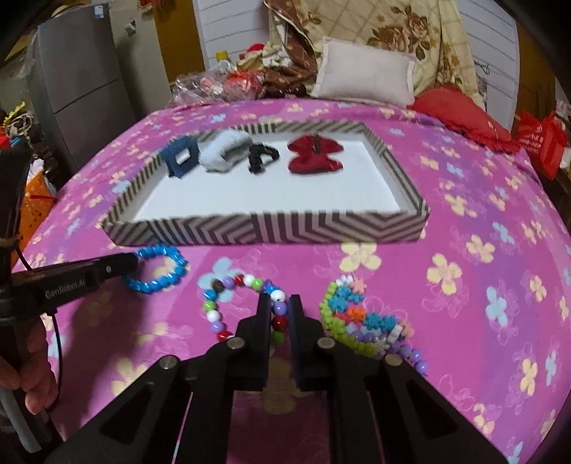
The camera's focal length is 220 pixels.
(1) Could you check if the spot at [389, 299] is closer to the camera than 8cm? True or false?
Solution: False
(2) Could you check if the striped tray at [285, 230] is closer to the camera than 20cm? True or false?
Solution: True
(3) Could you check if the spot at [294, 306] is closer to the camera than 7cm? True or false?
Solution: False
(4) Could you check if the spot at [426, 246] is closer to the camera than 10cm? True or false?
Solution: False
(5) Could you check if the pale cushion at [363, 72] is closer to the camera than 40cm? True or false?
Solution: False
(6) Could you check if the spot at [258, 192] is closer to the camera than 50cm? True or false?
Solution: True
